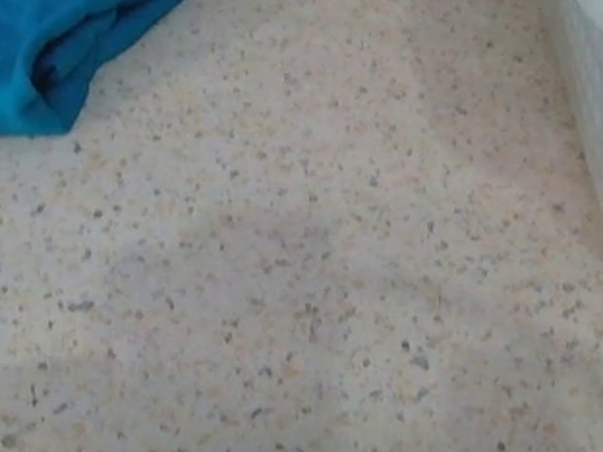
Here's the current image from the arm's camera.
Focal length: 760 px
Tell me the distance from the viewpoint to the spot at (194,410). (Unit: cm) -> About 20.5 cm from the camera.
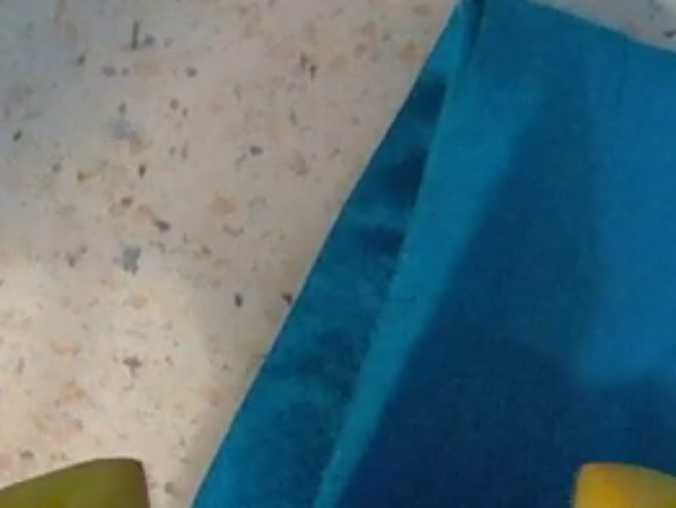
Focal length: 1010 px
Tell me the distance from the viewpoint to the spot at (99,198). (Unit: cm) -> About 15.0 cm from the camera.
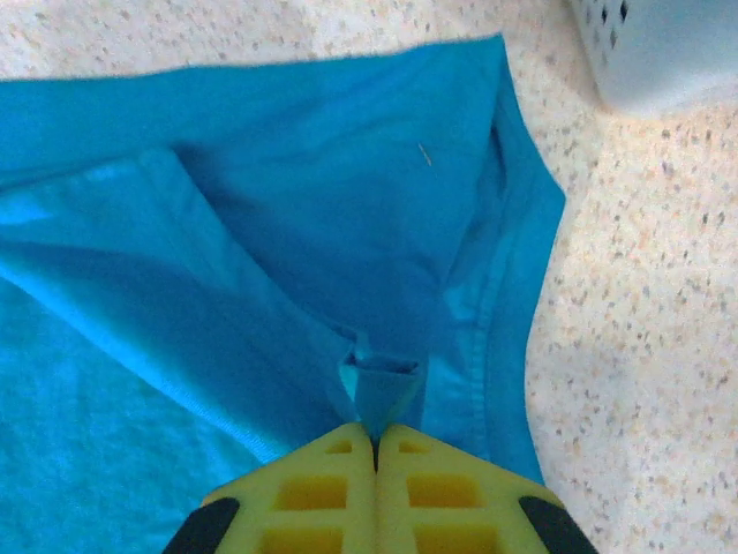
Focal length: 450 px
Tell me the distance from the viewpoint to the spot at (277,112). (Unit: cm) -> About 18.9 cm from the camera.
